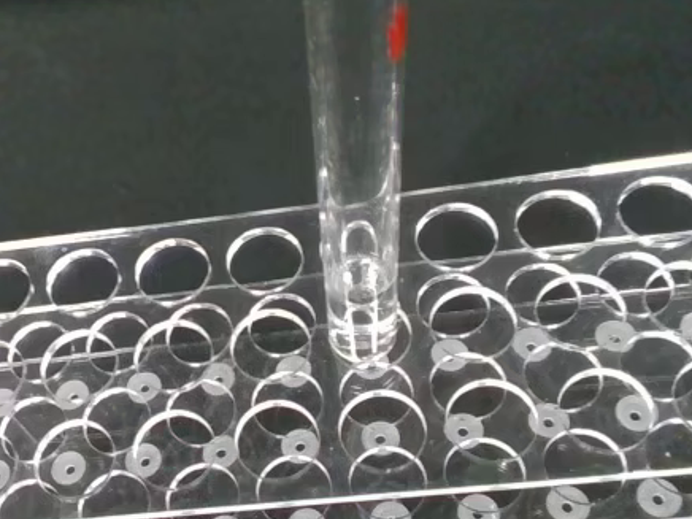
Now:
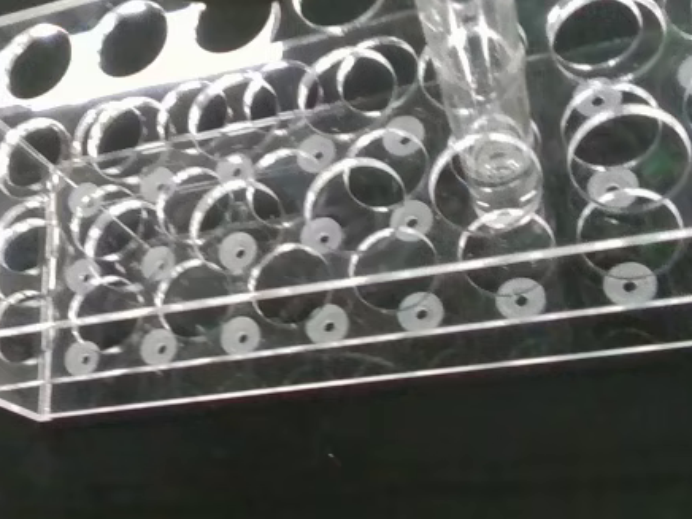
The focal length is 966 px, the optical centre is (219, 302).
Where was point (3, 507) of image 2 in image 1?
out of view
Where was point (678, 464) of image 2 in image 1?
out of view
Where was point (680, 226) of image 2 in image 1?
[518, 468]
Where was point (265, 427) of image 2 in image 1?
out of view
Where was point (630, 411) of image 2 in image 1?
out of view
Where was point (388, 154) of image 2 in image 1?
[281, 385]
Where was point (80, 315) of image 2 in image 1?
[3, 517]
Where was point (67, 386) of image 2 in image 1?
out of view
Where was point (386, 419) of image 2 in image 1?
out of view
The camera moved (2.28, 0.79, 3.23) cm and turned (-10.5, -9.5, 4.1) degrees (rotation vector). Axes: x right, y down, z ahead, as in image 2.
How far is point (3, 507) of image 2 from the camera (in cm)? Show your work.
In image 1: out of view, so can't triangulate
Depth: about 27.6 cm
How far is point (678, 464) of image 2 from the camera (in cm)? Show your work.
In image 1: out of view, so can't triangulate
Depth: about 21.7 cm
